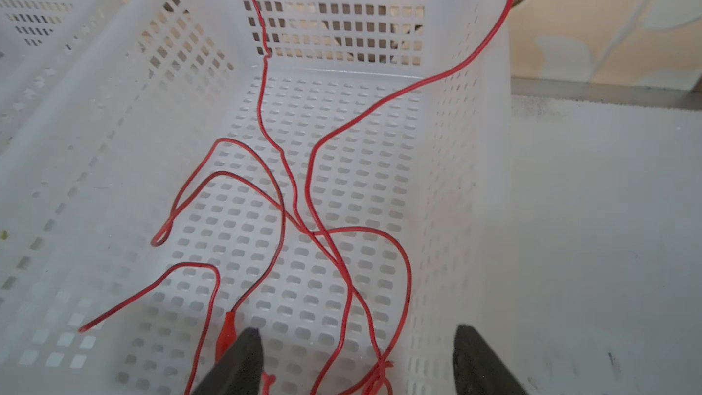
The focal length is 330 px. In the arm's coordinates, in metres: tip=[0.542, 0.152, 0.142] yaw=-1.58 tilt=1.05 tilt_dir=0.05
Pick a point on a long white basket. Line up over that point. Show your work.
Long white basket: pixel (2, 386)
Going straight down, the gripper lands at: (374, 368)
Error right in the picture ~ -0.192 m
Error up in the picture ~ -0.008 m
Picture right, in the arm's axes = (cos(yaw), sin(yaw)) = (cos(-1.58), sin(-1.58)) = (-0.009, -1.000)
Picture up, in the arm's axes = (-sin(yaw), cos(yaw)) = (1.000, -0.009)
Move = error right * picture right + error up * picture up = -0.192 * (-0.009, -1.000) + (-0.008) * (1.000, -0.009) = (-0.006, 0.192) m
Goal = tip + move = (0.542, 0.152) + (-0.006, 0.192) = (0.536, 0.344) m
Length of the move = sqrt((-0.006)**2 + 0.192**2) = 0.192 m
Lined up to begin with (within 0.02 m)? 0.192 >= 0.02, so no
